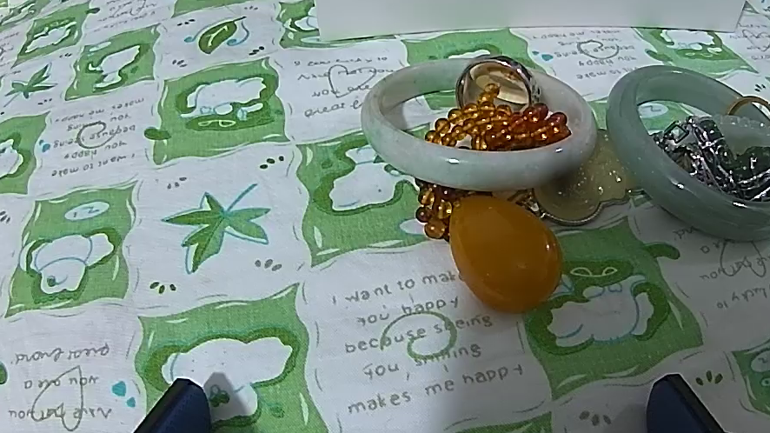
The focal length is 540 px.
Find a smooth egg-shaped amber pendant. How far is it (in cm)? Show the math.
Pixel: (507, 256)
Edges: (462, 201), (544, 302)
Size in the image = sqrt((544 - 462)**2 + (302 - 201)**2) = 130 px
Actual size ~ 3.2 cm
Distance from the camera = focal length * actual size / size in the image = 540 * 3.2 / 130 = 13.3 cm
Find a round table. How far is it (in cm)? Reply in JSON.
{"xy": [98, 182], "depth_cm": 14.8}
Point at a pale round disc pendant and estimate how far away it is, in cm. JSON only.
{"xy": [580, 195], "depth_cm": 14.6}
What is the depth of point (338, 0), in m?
0.180
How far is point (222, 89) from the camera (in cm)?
17.2
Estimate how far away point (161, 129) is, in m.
0.162
